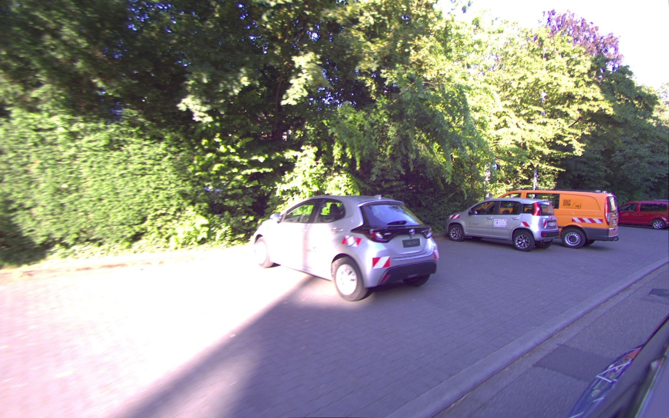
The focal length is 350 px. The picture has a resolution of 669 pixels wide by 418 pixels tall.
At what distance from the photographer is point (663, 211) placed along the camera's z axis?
72.9 ft

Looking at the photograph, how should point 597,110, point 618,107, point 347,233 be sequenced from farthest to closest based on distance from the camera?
1. point 597,110
2. point 618,107
3. point 347,233

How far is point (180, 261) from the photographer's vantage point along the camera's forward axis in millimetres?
7047

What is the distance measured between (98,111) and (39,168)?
1.41 metres

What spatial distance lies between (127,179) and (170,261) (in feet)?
6.02

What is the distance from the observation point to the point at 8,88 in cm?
599

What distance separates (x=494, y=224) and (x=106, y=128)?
11.7 meters

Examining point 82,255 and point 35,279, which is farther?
point 82,255

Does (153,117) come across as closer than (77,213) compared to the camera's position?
No

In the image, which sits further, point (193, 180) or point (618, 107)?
point (618, 107)

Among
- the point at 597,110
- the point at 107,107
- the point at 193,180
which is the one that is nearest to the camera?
the point at 107,107

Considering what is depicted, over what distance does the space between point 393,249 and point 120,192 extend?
5.60 meters

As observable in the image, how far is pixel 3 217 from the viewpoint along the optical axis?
5978 mm

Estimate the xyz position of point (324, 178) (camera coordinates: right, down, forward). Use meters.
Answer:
(-0.17, -0.77, 10.56)

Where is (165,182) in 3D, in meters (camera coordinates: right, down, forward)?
(-3.59, -0.47, 7.56)

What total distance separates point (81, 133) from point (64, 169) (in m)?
0.75

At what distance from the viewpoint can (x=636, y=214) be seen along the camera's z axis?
23316 mm

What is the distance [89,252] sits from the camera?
22.3ft

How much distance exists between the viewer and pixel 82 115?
258 inches

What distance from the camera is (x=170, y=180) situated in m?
7.63

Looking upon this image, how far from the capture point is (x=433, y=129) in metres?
8.16

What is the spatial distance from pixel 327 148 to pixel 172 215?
4.61 m

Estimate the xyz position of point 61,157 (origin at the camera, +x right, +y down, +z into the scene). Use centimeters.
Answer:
(-495, -83, 637)
